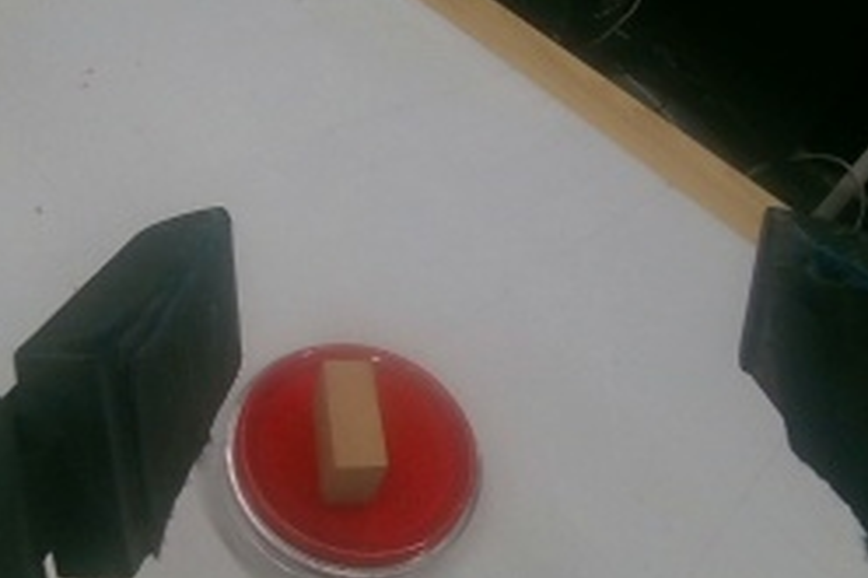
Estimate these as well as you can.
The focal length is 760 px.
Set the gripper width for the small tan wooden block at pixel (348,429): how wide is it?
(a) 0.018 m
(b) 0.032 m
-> a
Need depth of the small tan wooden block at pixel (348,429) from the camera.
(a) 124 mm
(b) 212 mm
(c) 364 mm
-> b
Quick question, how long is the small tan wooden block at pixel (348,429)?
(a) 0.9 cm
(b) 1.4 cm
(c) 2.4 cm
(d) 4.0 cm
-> d
